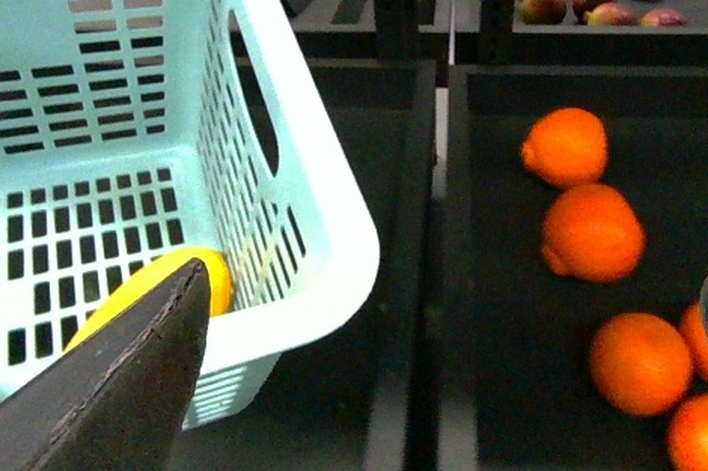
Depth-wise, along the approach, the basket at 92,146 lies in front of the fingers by 29 cm.
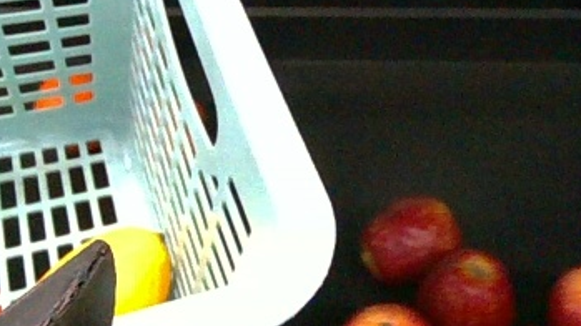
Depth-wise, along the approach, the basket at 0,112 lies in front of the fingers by 28 cm.
